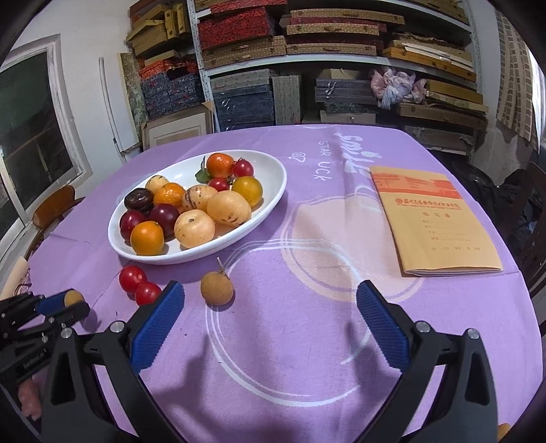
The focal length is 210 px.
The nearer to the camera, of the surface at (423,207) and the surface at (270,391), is the surface at (270,391).
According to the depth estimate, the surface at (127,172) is 52.4 centimetres from the camera.
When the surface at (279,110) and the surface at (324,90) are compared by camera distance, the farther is the surface at (279,110).
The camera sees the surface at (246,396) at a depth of 10.5 centimetres.
